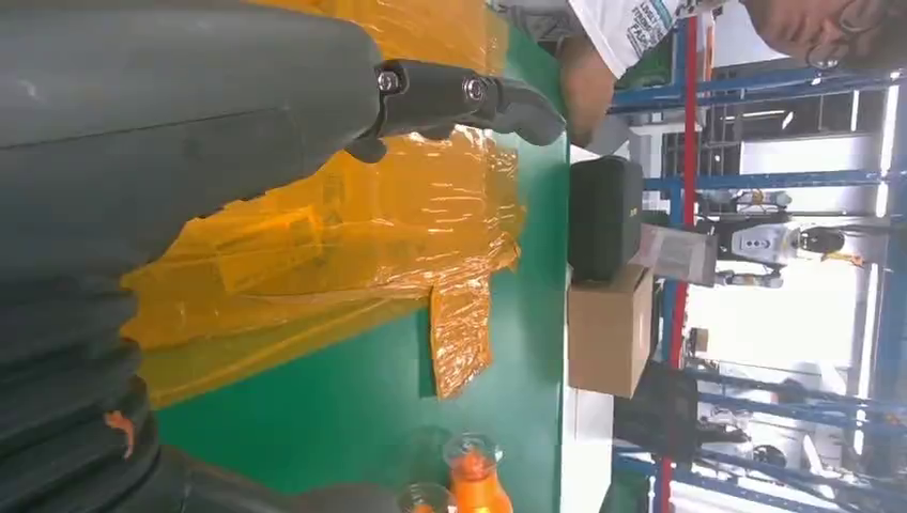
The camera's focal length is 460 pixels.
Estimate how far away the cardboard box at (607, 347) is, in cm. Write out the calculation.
Physical size ~ 20.9 cm
Edges: (605, 392), (611, 282)
Size in the image = sqrt((611 - 605)**2 + (392 - 282)**2) = 110 px
Distance = focal length * physical size / size in the image = 460 * 20.9 / 110 = 87.4 cm
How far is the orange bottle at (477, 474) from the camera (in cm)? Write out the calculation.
Physical size ~ 4.8 cm
Edges: (451, 480), (496, 471)
Size in the image = sqrt((496 - 451)**2 + (480 - 471)**2) = 46 px
Distance = focal length * physical size / size in the image = 460 * 4.8 / 46 = 48.0 cm
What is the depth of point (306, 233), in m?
0.30
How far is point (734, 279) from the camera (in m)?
2.85
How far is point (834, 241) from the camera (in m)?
2.60
